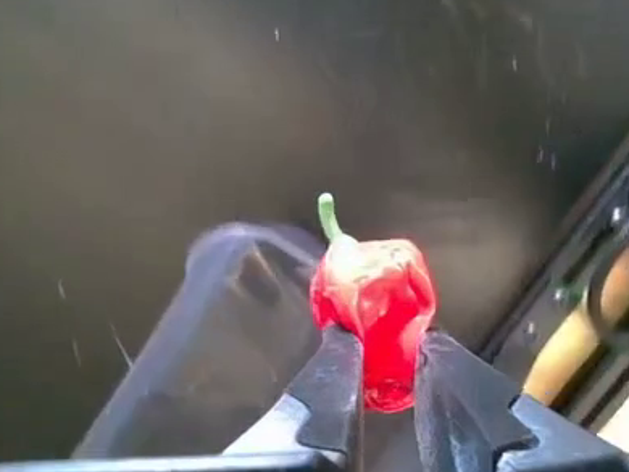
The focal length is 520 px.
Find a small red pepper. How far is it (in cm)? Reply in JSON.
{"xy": [374, 297], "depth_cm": 10.6}
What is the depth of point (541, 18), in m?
0.236
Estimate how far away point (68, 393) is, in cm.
29.4
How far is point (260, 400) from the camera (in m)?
0.270
